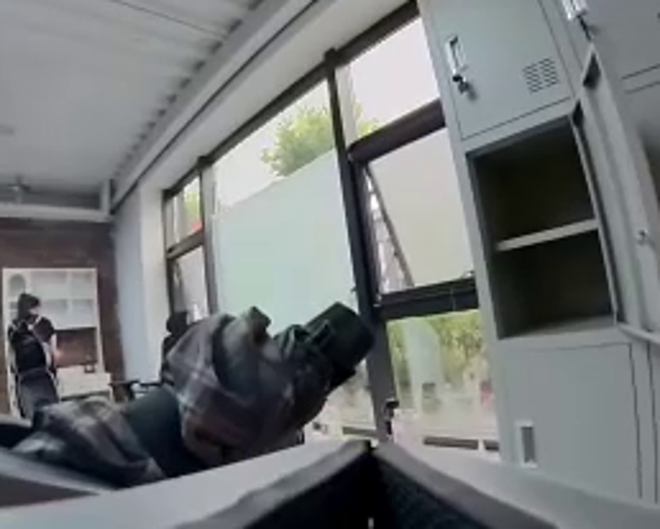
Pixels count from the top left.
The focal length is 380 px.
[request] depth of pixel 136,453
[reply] 14.5 centimeters.
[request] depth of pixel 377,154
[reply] 199.6 centimeters.
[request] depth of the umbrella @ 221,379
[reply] 16.3 centimeters.
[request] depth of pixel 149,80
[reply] 263.1 centimeters.
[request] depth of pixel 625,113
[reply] 40.4 centimeters.
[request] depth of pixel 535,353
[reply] 71.2 centimeters.
